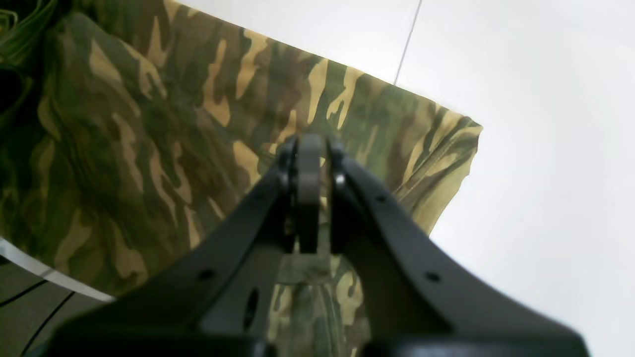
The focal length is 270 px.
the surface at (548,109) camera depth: 21 centimeters
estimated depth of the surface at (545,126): 21 centimeters
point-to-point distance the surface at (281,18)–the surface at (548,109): 22 centimeters
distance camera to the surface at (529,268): 22 centimeters
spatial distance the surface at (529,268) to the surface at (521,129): 12 centimeters
